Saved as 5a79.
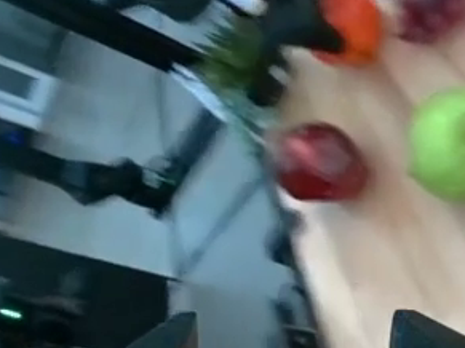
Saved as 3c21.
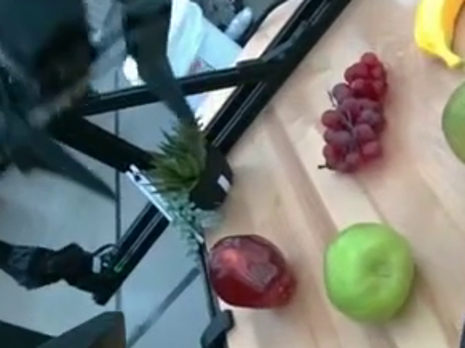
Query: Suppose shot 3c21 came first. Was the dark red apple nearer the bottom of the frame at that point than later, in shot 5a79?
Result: yes
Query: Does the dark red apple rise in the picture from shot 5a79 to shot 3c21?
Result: no
